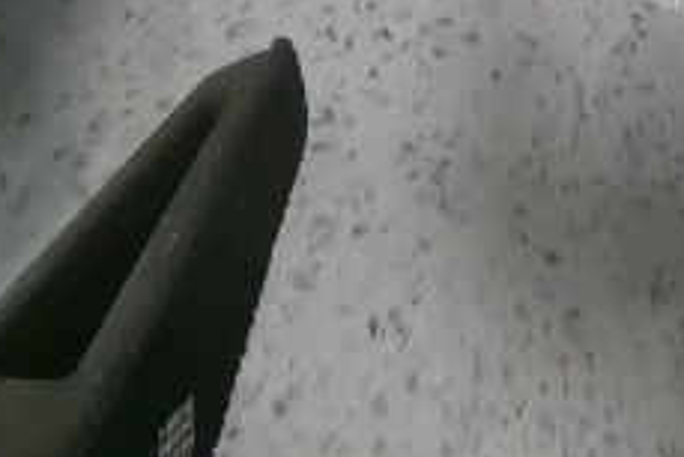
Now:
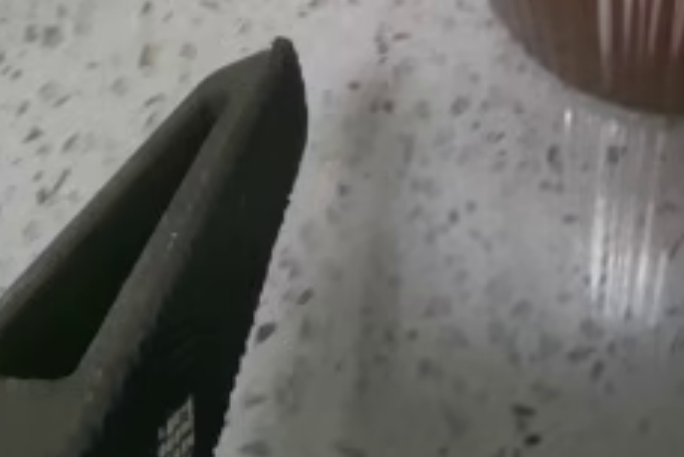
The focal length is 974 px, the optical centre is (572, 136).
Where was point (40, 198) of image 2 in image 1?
out of view
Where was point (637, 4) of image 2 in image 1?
out of view
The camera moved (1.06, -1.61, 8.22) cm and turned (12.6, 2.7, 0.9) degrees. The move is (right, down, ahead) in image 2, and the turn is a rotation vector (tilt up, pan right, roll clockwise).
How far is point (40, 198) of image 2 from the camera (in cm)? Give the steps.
Same point in image 1: out of view, so can't triangulate
Depth ~ 14.7 cm
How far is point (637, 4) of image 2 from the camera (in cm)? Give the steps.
Same point in image 1: out of view, so can't triangulate
Depth ~ 11.9 cm
